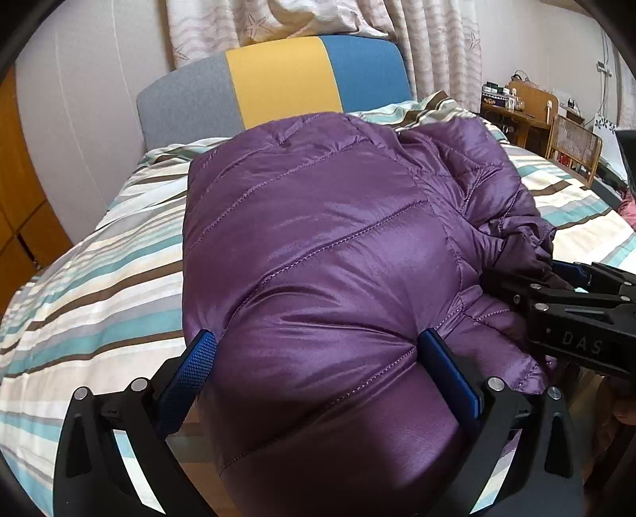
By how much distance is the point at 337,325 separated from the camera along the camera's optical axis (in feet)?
0.303

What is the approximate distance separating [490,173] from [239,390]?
192 mm

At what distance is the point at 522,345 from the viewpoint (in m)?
0.091

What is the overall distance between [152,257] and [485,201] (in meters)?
0.314

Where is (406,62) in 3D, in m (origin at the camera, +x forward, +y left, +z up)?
(0.762, -0.392, 0.906)

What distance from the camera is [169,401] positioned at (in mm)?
60

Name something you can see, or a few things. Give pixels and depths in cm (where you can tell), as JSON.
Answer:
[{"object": "bed", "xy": [99, 286]}, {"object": "purple jacket", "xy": [318, 247], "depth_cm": 10.4}]

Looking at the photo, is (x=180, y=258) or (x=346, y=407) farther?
(x=180, y=258)

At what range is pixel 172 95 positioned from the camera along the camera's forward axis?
0.584 metres

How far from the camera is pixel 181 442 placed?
93 millimetres

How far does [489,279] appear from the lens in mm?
120

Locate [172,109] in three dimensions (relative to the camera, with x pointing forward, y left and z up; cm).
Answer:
(60.6, 49.9, 53.5)

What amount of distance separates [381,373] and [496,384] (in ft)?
0.148

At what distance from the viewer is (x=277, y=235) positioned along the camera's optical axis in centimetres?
10.8

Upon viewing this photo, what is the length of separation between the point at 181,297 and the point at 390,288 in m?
0.166

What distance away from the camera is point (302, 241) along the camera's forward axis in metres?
0.105

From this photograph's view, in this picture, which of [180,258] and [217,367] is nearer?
[217,367]

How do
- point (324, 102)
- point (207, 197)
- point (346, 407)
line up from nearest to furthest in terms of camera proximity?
point (346, 407), point (207, 197), point (324, 102)
